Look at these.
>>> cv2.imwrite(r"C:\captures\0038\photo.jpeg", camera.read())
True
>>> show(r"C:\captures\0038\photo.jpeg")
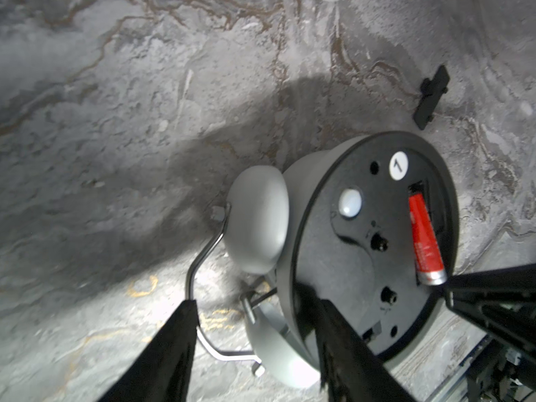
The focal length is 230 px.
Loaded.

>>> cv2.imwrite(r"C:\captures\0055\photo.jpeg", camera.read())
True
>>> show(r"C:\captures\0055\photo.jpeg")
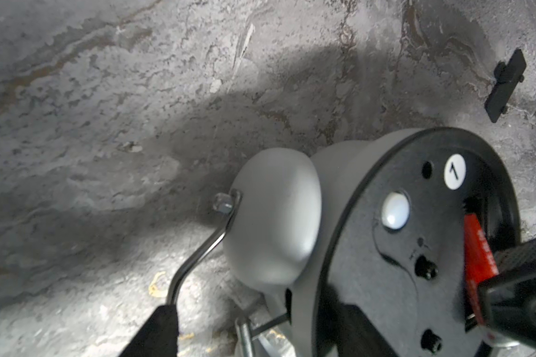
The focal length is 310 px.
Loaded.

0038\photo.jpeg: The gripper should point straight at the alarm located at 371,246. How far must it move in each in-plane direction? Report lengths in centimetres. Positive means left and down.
[-5.4, -1.4]

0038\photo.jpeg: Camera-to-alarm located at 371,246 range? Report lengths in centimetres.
10.9

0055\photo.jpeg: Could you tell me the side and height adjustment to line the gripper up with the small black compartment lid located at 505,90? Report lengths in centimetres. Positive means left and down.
[-17.5, -2.1]

